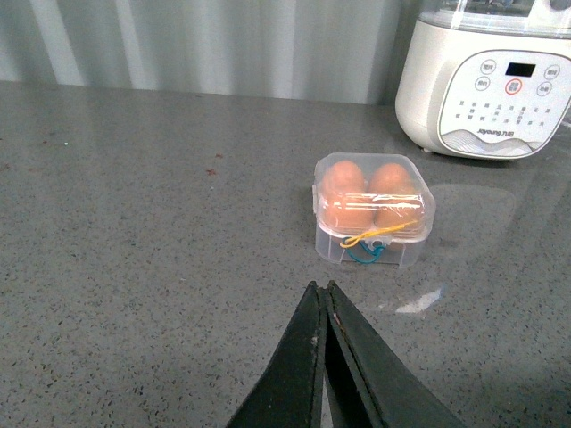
**Which has the lower depth value, the spot at pixel [455, 396] or the spot at pixel [432, 165]?**
spot at pixel [455, 396]

**How far is the spot at pixel [124, 274] from the spot at pixel [558, 181] (cm)? Roughly is fine.**
55

**Based on this photo, what's the distance between the spot at pixel [248, 194] and the spot at pixel [455, 396] (cm)? Roughly is fine.**
27

